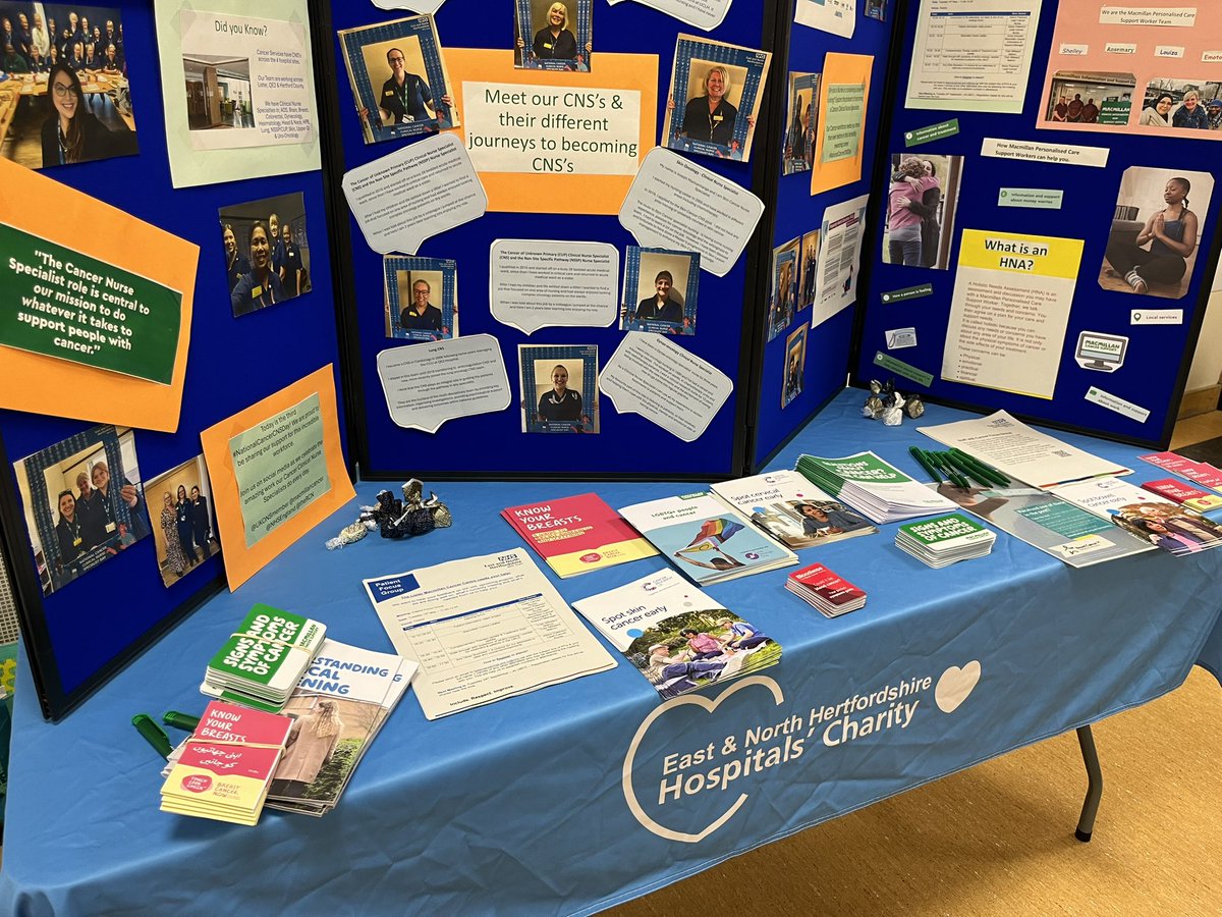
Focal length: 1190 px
> For a 0.43m opening, is the white speech bubble paper near x=414, y=194 narrow enough? (Y/N)
Y
> At what distance from the camera does the white speech bubble paper near x=414, y=194 appear?
1.94m
